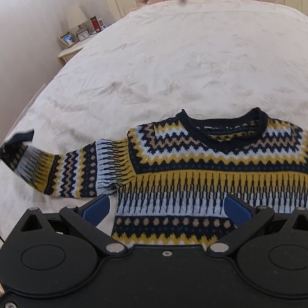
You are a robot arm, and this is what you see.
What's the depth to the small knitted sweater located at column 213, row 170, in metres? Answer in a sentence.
The small knitted sweater located at column 213, row 170 is at a depth of 0.292 m.
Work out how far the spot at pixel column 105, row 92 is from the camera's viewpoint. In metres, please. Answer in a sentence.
Relative to the camera, the spot at pixel column 105, row 92 sits at a depth of 0.504 m.
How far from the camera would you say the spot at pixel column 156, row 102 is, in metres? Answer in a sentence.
The range from the camera to the spot at pixel column 156, row 102 is 0.425 m.
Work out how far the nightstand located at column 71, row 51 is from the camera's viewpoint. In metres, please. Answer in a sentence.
Seen from the camera, the nightstand located at column 71, row 51 lies at a depth of 1.247 m.
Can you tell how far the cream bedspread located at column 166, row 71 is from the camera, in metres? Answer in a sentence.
Judging by eye, the cream bedspread located at column 166, row 71 is 0.496 m from the camera.
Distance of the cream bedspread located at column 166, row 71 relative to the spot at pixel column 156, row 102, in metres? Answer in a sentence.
Measured in 3D, the distance from the spot at pixel column 156, row 102 to the cream bedspread located at column 166, row 71 is 0.145 m.
